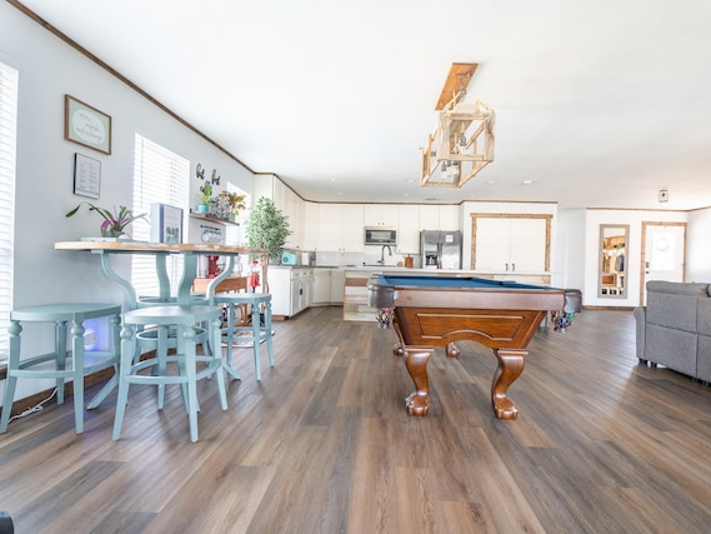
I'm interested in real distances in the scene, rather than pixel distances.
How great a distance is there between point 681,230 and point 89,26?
36.9 feet

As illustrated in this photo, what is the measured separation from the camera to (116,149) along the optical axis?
3067 mm

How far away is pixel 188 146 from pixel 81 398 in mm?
2893

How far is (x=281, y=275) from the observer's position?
613 centimetres

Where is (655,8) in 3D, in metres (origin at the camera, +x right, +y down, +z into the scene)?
(1.66, -1.43, 2.01)

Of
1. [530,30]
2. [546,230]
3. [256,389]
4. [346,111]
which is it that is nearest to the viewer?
[530,30]

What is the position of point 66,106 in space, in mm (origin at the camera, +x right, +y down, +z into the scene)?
(-1974, -1096, 2589)

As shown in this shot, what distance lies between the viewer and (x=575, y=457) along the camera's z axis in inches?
71.0

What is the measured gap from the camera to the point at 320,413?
2315 mm

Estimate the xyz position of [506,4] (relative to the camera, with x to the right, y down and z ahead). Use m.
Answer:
(0.84, -1.45, 2.02)

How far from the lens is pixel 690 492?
1.52 meters

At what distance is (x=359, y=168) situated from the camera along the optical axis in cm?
559

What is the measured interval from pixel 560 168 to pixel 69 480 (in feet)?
19.8

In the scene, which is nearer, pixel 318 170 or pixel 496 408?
pixel 496 408

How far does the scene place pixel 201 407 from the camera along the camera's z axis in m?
2.41

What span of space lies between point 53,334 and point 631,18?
4.10 metres

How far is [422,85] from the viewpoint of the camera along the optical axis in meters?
2.98

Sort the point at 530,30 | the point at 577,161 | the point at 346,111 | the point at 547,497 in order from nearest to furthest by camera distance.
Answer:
the point at 547,497 → the point at 530,30 → the point at 346,111 → the point at 577,161

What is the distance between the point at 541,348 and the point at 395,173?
3255 mm

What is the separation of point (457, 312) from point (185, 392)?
5.62 feet

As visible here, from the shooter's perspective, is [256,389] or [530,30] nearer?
[530,30]

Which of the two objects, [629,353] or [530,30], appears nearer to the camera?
[530,30]

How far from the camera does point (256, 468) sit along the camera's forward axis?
169 centimetres
